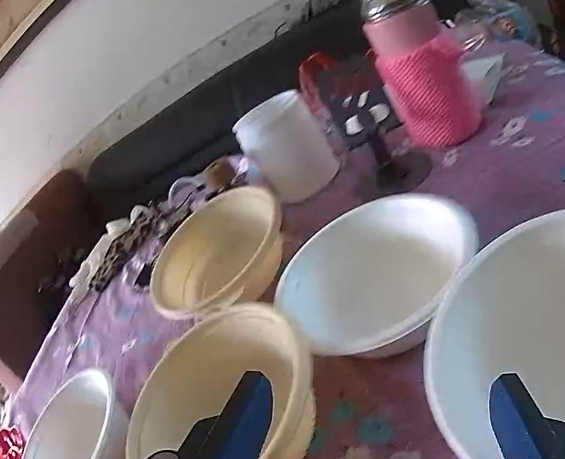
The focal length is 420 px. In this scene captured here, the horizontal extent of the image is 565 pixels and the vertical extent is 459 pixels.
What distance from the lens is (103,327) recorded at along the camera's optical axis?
541mm

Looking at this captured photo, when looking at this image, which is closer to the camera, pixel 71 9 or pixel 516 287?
pixel 516 287

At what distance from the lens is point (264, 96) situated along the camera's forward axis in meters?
1.48

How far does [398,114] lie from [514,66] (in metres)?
0.23

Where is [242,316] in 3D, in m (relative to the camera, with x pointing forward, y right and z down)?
(0.279, -0.028, 0.058)

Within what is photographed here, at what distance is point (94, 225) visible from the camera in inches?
74.60

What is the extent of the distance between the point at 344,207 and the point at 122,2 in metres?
1.71

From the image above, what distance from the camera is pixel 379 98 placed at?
37.7 centimetres

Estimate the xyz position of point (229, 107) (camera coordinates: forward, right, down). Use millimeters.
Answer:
(1547, -213, -460)

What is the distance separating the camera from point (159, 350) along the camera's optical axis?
40.0 cm

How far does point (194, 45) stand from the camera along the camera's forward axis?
166.0 centimetres

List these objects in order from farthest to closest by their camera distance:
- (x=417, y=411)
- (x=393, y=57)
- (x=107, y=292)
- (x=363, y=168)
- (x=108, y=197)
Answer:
(x=108, y=197), (x=107, y=292), (x=363, y=168), (x=393, y=57), (x=417, y=411)

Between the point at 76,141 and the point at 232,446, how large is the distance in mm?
2163

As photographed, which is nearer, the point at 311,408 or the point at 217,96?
the point at 311,408

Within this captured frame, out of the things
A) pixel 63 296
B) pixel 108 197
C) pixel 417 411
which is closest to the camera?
pixel 417 411

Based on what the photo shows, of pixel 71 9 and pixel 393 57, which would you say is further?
pixel 71 9

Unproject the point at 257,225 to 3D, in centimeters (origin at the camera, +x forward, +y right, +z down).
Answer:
(41.7, -2.5, -0.4)

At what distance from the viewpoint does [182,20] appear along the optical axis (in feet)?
5.27

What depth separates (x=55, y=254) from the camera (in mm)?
1623

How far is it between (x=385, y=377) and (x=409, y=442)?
0.152 feet

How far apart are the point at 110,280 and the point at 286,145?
0.41 metres

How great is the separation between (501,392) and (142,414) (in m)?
0.25

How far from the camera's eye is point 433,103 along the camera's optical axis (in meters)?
0.37
